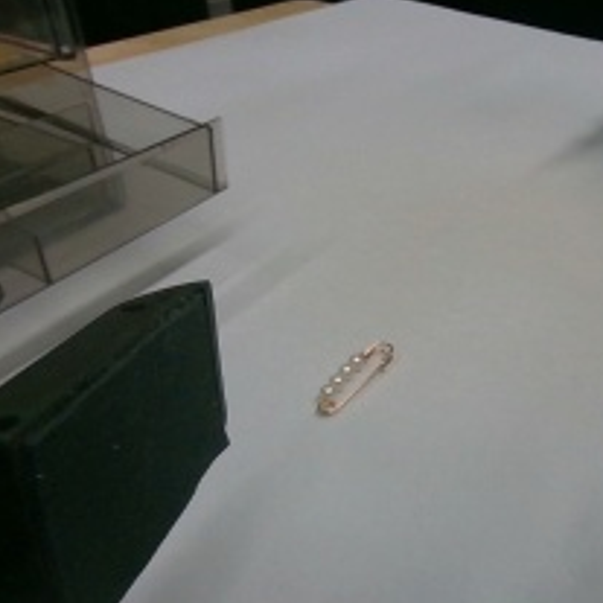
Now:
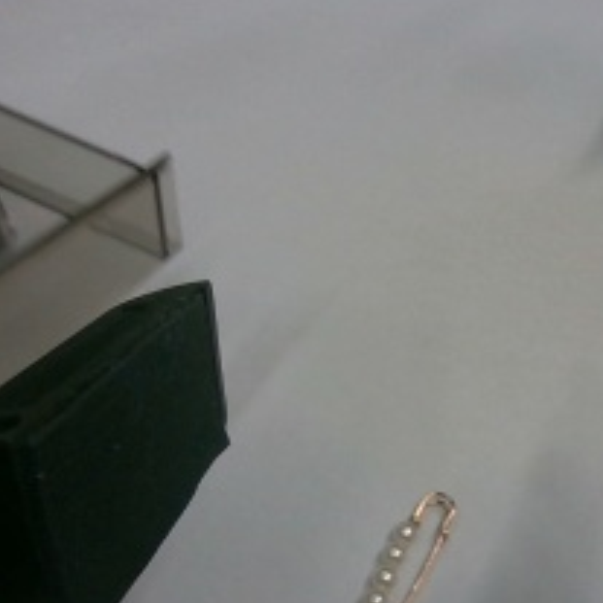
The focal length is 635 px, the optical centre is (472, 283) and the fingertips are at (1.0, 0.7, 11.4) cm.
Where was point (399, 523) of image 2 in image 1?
[352, 355]
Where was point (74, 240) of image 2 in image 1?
[140, 174]
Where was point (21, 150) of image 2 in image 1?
[126, 119]
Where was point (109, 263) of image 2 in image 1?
[171, 192]
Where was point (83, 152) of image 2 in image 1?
[164, 117]
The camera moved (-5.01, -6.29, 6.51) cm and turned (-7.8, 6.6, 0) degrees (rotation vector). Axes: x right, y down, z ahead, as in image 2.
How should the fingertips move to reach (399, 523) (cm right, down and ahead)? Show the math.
In image 1: (352, 355)
Lens distortion: small
With the camera's turn undone = (352, 355) rotated by (7.8, -6.6, 0) degrees = (275, 269)
Shift in y = 269 - 523 = -254 px
Pixels from centre = 269 - 283 = -14 px
Depth = (focal length * move down - pixels from centre * move ahead) / shift = (635 * (-6.29) - (-14) * 6.51) / (-254) = (-3994.15 - (-91.14)) / (-254) = -3903.01 / (-254) = 15.4 cm
Right of the camera = (x - centre x) * depth / focal length = (399 - 472) * 15.4 / 635 = -1.8 cm
Down from the camera = (y - centre y) * depth / focal length = (523 - 283) * 15.4 / 635 = 5.8 cm
Offset = (right, down, depth) - fingertips = (-1.8, 5.8, 15.4) - (1.0, 0.7, 11.4) = (-2.8, 5.1, 4.0) cm
Would closing now pinch that exact spot? no
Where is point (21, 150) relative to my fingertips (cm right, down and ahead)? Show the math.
In image 1: (126, 119)
Lens distortion: small
With the camera's turn undone = (126, 119) rotated by (7.8, -6.6, 0) degrees = (4, 6)
Shift in y = 6 - 150 = -144 px
Pixels from centre = 6 - 283 = -277 px
Depth = (focal length * move down - pixels from centre * move ahead) / shift = (635 * (-6.29) - (-277) * 6.51) / (-144) = (-3994.15 - (-1803.27)) / (-144) = -2190.88 / (-144) = 15.2 cm
Right of the camera = (x - centre x) * depth / focal length = (21 - 472) * 15.2 / 635 = -10.8 cm
Down from the camera = (y - centre y) * depth / focal length = (150 - 283) * 15.2 / 635 = -3.2 cm
Offset = (right, down, depth) - fingertips = (-10.8, -3.2, 15.2) - (1.0, 0.7, 11.4) = (-11.8, -3.9, 3.8) cm
Would closing now pinch that exact spot? no
